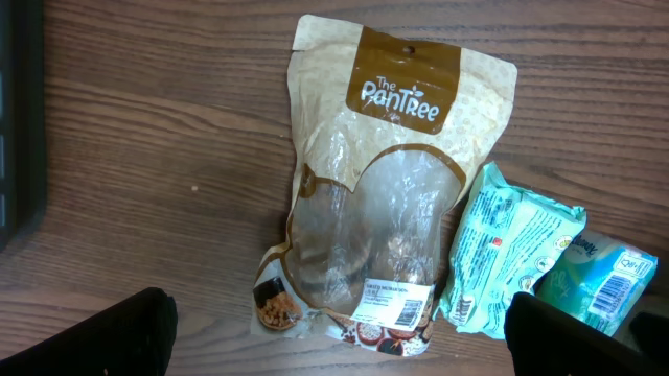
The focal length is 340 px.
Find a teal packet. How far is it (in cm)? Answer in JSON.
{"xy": [518, 228], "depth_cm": 22.6}
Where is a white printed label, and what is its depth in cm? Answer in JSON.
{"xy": [391, 306], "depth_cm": 22.9}
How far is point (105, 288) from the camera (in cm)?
26.5
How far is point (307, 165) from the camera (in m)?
0.218
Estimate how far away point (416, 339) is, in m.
0.253
